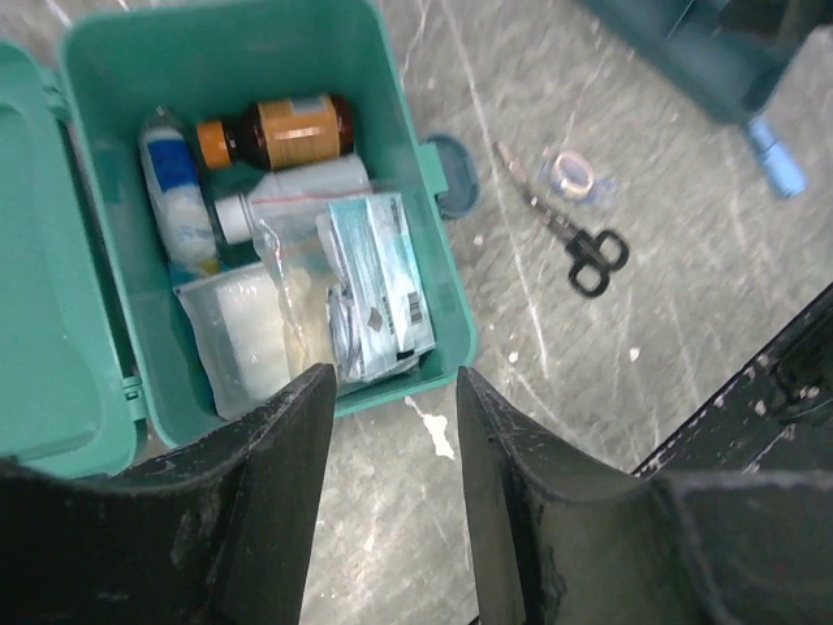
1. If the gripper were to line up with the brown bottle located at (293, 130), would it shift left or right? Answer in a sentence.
With respect to the fingers, the brown bottle located at (293, 130) is located on the left.
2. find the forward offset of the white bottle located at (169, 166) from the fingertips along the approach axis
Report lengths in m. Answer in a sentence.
The fingertips would draw even with the white bottle located at (169, 166) after a forward move of 0.189 meters.
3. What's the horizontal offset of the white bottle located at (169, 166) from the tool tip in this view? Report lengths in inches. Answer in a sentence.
To line the gripper up with the white bottle located at (169, 166), it needs to move 6.1 inches left.
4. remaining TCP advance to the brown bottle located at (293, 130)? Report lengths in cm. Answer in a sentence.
The forward offset of the brown bottle located at (293, 130) from the gripper's fingertips along the approach axis is 22.2 centimeters.
